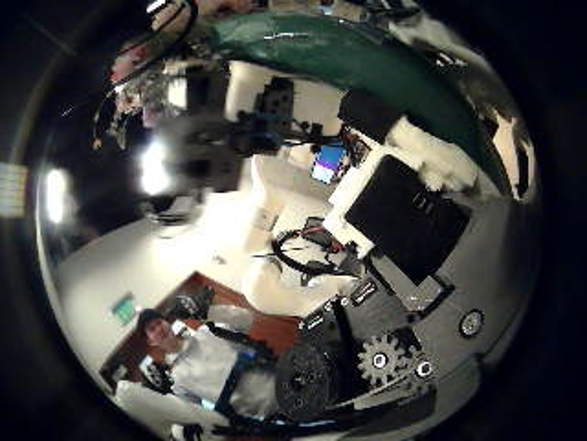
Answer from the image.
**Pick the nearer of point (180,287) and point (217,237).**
point (180,287)

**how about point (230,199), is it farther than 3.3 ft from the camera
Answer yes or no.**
yes

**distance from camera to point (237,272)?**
about 5.2 ft

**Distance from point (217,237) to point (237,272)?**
about 2.1 ft

